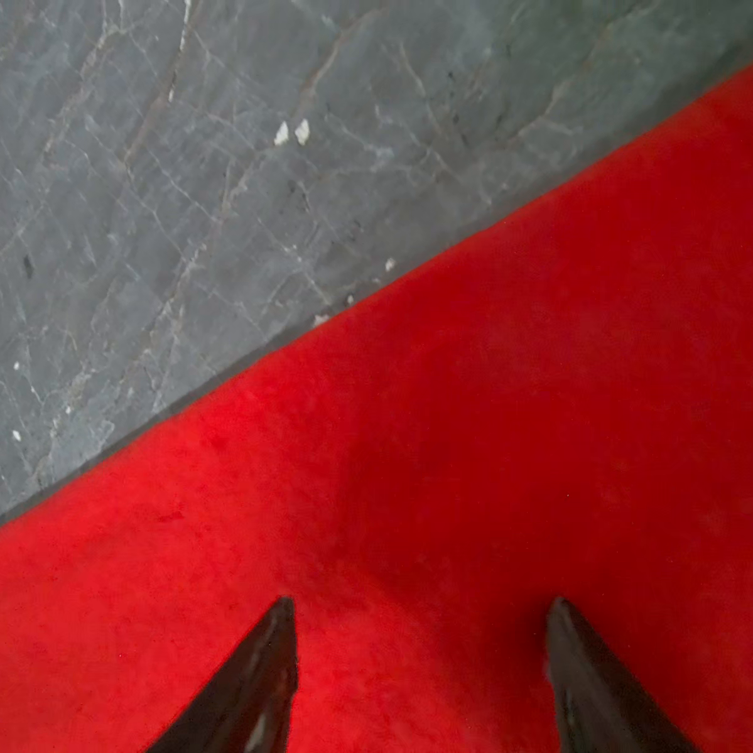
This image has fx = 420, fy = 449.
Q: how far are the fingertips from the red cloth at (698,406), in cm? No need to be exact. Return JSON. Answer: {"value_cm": 7}
